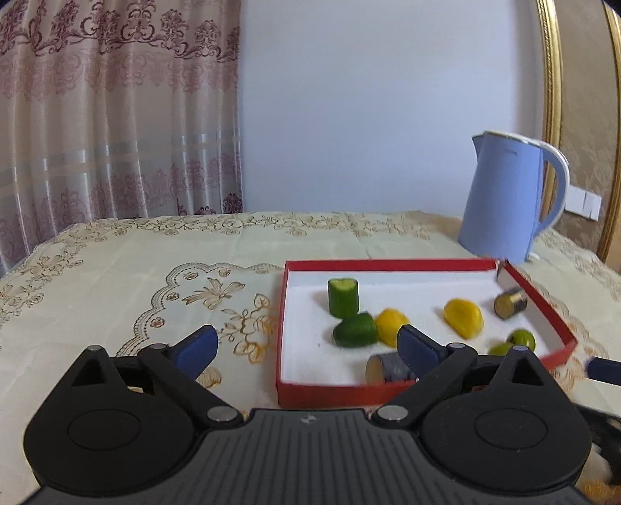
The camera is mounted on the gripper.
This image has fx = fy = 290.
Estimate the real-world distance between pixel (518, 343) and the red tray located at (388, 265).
approximately 0.189 m
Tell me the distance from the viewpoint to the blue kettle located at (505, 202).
approximately 0.415 m
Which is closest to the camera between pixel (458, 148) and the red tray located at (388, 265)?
the red tray located at (388, 265)
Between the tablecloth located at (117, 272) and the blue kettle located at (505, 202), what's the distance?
approximately 0.646 m
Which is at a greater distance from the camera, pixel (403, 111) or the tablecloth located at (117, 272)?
pixel (403, 111)
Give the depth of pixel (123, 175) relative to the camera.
approximately 0.796 m
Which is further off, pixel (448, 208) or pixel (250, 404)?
pixel (448, 208)
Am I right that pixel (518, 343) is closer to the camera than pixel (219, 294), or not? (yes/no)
yes
